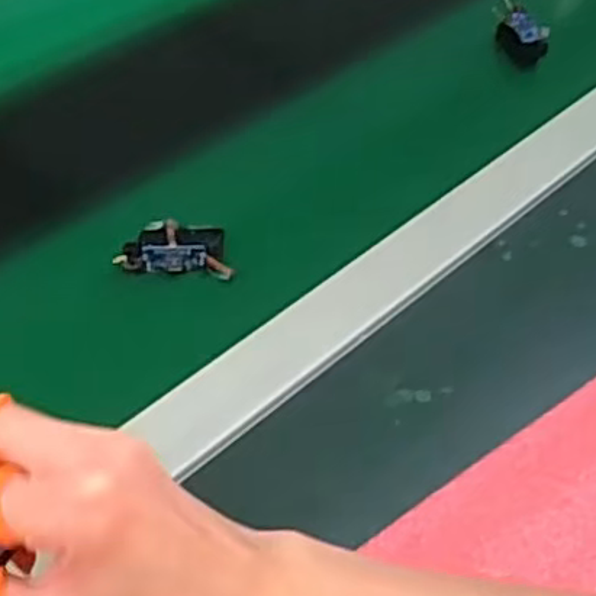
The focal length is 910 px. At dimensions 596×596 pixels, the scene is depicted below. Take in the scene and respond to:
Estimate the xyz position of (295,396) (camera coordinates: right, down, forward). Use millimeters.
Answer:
(-1, 50, 458)

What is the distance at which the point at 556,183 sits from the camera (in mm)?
581

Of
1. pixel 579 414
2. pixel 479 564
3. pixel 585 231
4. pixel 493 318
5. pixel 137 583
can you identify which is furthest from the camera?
pixel 585 231

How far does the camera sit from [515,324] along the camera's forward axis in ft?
1.66

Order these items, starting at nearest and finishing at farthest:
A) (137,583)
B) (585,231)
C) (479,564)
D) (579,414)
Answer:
(137,583)
(479,564)
(579,414)
(585,231)

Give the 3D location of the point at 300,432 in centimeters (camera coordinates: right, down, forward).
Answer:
(0.1, 6.7, 44.8)

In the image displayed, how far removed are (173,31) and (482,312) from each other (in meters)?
0.33

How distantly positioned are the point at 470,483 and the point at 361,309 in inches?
4.88

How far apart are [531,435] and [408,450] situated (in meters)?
0.06

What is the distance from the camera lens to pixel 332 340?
0.48 metres

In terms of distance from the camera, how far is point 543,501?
409 millimetres

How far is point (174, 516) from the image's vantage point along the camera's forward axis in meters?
0.26

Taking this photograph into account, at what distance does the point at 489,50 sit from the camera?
27.56 inches

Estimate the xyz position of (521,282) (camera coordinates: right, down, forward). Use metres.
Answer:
(0.129, -0.009, 0.528)

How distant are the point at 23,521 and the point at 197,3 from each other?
0.53 m

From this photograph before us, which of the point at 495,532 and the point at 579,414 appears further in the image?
the point at 579,414

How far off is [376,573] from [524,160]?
14.29 inches

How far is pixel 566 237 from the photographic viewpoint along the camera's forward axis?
554 mm

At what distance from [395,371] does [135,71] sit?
33.0 cm

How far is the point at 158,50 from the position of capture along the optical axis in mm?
678

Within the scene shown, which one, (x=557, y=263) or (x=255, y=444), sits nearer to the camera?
(x=255, y=444)

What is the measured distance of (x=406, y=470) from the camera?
17.47 inches

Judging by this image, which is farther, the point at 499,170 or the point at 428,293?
the point at 499,170
